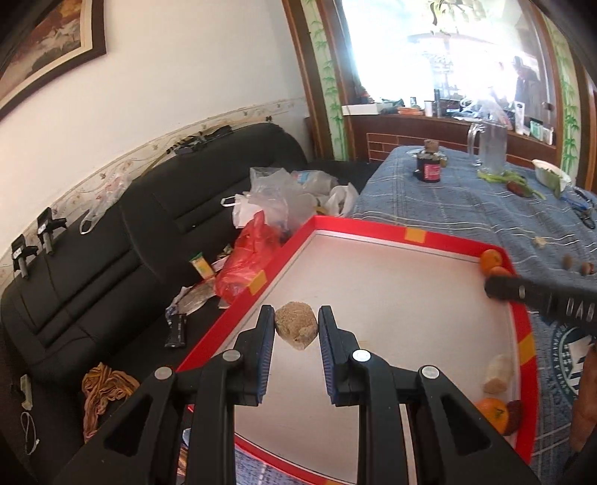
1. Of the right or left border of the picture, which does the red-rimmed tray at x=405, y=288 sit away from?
Left
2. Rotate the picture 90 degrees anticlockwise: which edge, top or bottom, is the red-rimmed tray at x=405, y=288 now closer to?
Top
